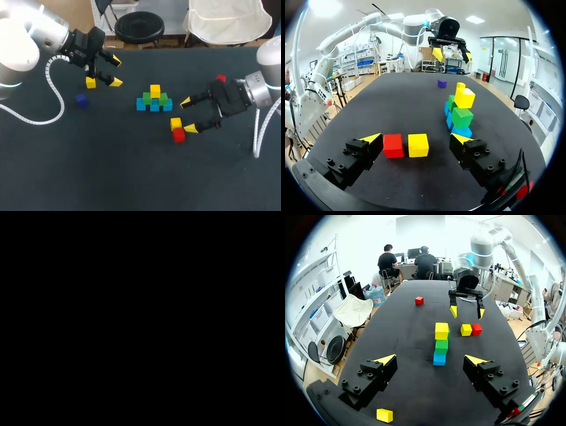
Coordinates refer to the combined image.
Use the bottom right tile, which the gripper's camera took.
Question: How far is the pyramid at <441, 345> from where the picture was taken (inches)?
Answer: 8.5

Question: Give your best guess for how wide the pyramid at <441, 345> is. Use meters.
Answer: 0.031

